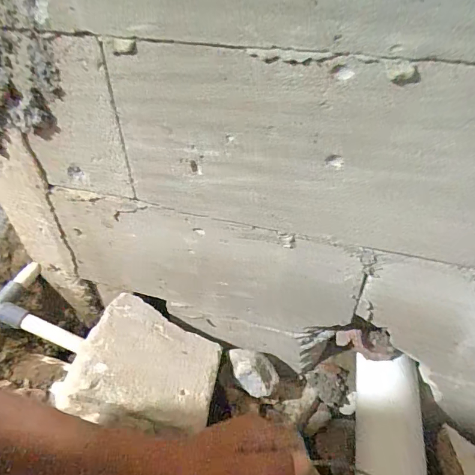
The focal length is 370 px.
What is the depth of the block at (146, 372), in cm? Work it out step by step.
Opposite edges: (79, 348), (206, 425)
Actual size ≈ 22.5 cm
Size in the image = √((206 - 79)² + (425 - 348)²) = 149 px
Depth = focal length · actual size / size in the image = 370 · 22.5 / 149 = 55.9 cm
